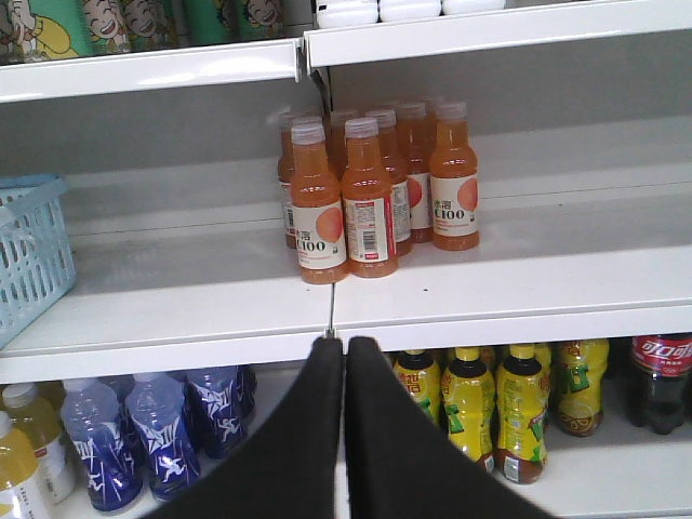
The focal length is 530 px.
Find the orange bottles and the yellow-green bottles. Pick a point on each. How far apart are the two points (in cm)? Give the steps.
Orange bottles: at (368, 195), depth ≈ 64.6 cm
Yellow-green bottles: at (524, 415), depth ≈ 68.5 cm
Difference across the image ≈ 34.3 cm
Depth difference = 68.5 - 64.6 = 3.9 cm
Total distance = √(difference across the image² + depth difference²) = √(34.3² + 3.9²) = 34.5 cm
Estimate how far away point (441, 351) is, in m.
0.727
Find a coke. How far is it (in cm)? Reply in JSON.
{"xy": [662, 378], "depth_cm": 75.1}
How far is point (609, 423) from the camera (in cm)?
81.2
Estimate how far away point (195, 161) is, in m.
0.870
